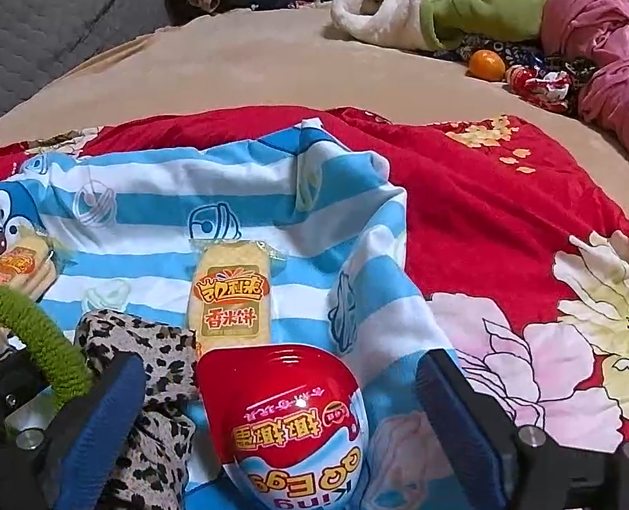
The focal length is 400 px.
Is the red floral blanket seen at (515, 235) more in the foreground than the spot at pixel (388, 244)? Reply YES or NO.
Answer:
NO
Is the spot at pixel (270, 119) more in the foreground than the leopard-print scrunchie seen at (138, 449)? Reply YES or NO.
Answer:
NO
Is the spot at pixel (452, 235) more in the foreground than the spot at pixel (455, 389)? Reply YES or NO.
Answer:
NO
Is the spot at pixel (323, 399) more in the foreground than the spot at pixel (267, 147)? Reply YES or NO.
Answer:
YES
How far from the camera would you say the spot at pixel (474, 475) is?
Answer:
about 7.2 cm
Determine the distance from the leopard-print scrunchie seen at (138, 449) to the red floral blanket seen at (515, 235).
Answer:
about 23.6 cm
